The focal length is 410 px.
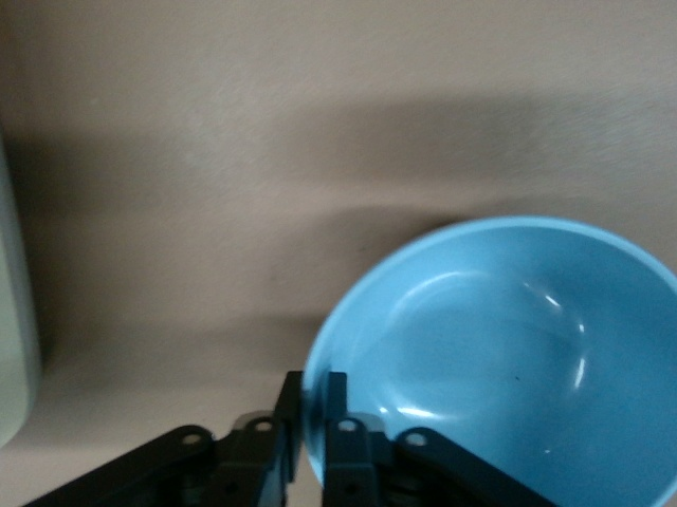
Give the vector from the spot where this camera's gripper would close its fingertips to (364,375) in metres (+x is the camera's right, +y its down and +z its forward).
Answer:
(0.020, -0.013, 0.008)

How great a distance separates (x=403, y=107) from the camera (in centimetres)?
16.3

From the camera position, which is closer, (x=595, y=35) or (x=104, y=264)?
(x=595, y=35)

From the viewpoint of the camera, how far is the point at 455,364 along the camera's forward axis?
0.578ft

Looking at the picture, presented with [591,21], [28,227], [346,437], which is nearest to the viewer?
[346,437]

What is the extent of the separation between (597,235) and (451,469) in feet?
0.277

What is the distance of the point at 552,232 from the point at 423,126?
0.066 m

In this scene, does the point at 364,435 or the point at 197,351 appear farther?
the point at 197,351

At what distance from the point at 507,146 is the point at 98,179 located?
17.2 cm

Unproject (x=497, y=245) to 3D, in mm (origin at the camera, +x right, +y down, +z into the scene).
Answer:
(58, -5, 153)

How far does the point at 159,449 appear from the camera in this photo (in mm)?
107

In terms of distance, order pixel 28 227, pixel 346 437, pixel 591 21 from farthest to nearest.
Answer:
pixel 28 227 > pixel 591 21 > pixel 346 437

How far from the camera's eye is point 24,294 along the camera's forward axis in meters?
0.164

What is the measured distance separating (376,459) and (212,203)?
122mm

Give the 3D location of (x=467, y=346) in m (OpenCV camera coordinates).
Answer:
(0.053, 0.038, 0.174)

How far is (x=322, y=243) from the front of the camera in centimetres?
17.9

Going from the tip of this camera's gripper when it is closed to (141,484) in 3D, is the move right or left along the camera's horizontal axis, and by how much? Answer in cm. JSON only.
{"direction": "left", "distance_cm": 3.7}

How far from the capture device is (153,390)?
20.1 cm

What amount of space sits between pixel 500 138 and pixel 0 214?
196 millimetres

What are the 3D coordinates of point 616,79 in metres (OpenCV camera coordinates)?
(0.107, -0.070, 0.159)

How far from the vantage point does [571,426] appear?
16.3cm

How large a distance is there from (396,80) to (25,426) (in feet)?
0.807

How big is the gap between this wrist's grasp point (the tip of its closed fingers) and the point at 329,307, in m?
0.046

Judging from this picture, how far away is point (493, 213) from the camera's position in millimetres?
174

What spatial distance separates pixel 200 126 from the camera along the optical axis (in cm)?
16.7

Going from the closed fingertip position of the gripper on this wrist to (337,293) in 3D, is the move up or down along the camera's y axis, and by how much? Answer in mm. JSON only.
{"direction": "up", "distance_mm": 46}

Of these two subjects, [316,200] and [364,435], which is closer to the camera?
[364,435]
